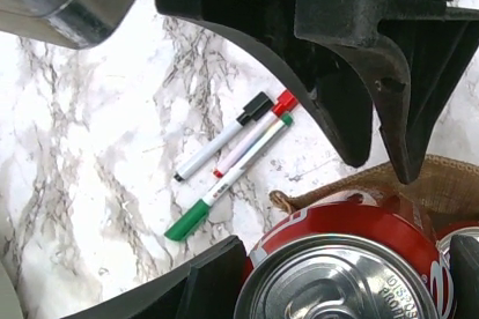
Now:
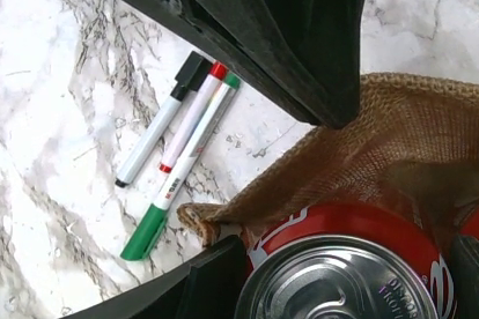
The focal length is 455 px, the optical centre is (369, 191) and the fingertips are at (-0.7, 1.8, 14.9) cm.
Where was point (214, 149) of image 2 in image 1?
[259, 168]
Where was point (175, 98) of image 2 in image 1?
[239, 123]
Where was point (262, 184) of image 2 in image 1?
[312, 195]
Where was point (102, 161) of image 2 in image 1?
[166, 157]
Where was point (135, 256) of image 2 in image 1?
[176, 237]
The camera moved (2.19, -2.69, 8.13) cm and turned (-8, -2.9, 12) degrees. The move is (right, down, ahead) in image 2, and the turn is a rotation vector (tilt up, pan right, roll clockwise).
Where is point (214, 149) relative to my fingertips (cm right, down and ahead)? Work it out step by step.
In image 1: (259, 168)
Lens distortion: small
Without the rotation = (259, 168) rotated by (8, 2.9, -12) degrees = (273, 126)
Shift in x = 273 - 214 = 59 px
Pixels from centre = 273 - 369 = -96 px
Depth = (focal length · move right - pixels from centre · move ahead) / shift = (455 · 2.19 - (-96) · 8.13) / 59 = (996.45 - (-780.48)) / 59 = 1776.93 / 59 = 30.1 cm
Right of the camera = (x - centre x) · depth / focal length = (214 - 369) · 30.1 / 455 = -10.3 cm
Down from the camera = (y - centre y) · depth / focal length = (149 - 191) · 30.1 / 455 = -2.8 cm
Offset = (right, down, depth) - fingertips = (-10.3, -2.8, 30.1) - (-0.7, 1.8, 14.9) = (-9.6, -4.6, 15.2) cm
Between the fingers? no
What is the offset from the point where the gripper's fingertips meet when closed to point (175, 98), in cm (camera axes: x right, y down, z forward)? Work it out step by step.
In image 1: (239, 123)
Lens distortion: small
Without the rotation = (239, 123) rotated by (8, 2.9, -12) degrees = (242, 85)
Shift in x = 242 - 175 = 67 px
Pixels from centre = 242 - 369 = -127 px
Depth = (focal length · move right - pixels from centre · move ahead) / shift = (455 · 2.19 - (-127) · 8.13) / 67 = (996.45 - (-1032.51)) / 67 = 2028.96 / 67 = 30.3 cm
Right of the camera ≈ -13.1 cm
Down from the camera ≈ -6.2 cm
Offset = (right, down, depth) - fingertips = (-13.1, -6.2, 30.3) - (-0.7, 1.8, 14.9) = (-12.4, -8.0, 15.4) cm
Between the fingers? no
